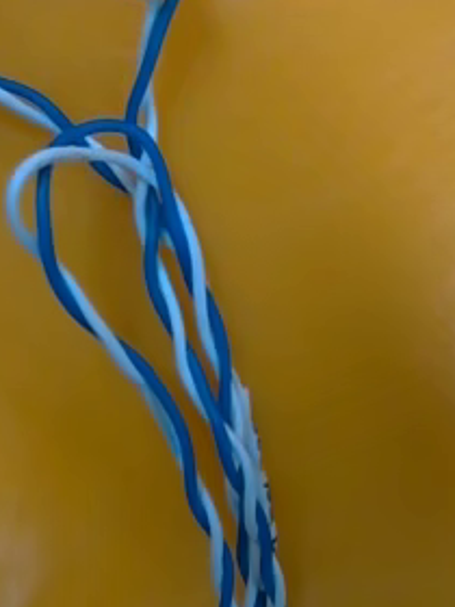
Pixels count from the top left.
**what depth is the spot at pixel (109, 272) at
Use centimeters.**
8.7 cm

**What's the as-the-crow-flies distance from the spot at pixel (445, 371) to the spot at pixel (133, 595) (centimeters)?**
4.3 cm

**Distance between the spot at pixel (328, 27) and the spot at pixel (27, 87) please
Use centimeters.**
2.9 cm

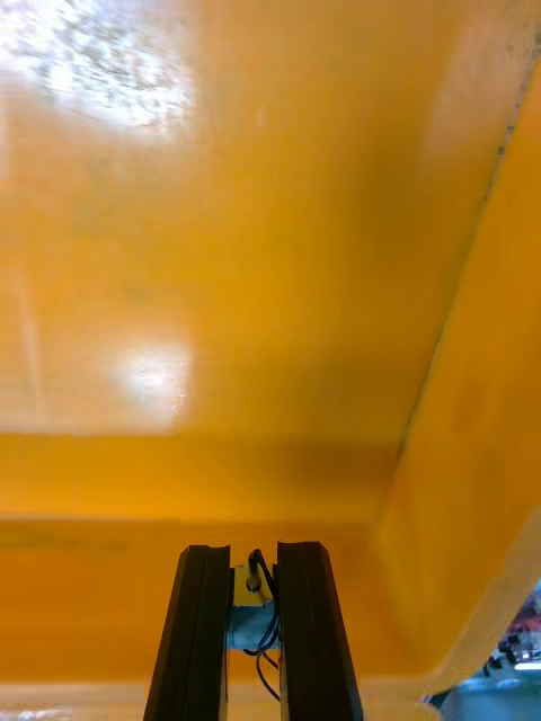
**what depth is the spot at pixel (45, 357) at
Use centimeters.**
16.2 cm

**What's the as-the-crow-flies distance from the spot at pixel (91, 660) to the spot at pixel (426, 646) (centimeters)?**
12.5 cm

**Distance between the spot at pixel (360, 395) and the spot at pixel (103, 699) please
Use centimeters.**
14.6 cm

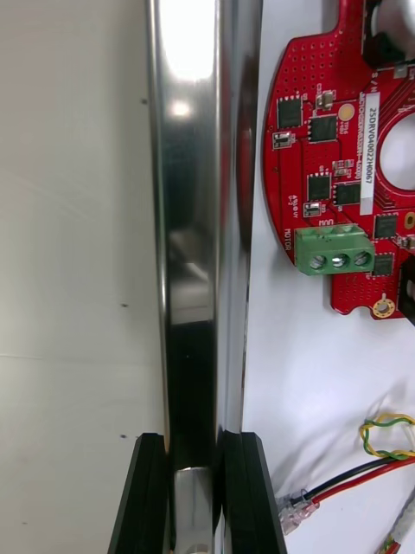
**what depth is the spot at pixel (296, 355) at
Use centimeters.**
12.8 cm

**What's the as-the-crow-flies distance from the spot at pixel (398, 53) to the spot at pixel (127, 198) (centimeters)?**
8.3 cm

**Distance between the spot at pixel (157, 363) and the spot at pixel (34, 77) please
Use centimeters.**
10.0 cm

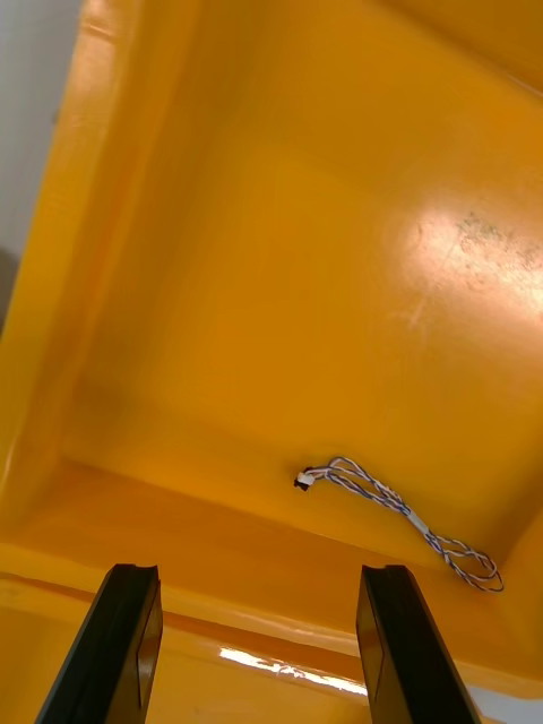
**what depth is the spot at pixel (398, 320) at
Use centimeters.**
24.1 cm

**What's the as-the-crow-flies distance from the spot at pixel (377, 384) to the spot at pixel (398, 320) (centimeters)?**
3.8 cm

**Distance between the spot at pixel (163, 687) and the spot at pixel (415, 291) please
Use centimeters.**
32.5 cm

